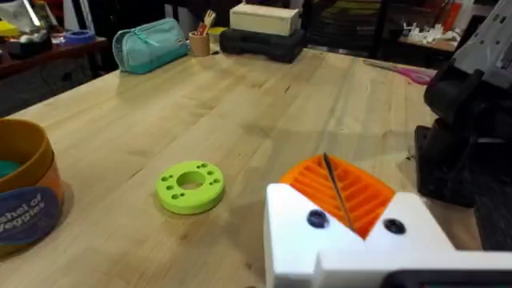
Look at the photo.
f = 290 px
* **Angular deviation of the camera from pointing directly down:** 56 deg
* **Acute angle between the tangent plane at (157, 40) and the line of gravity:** 43 deg
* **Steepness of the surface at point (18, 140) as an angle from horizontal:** 78 deg
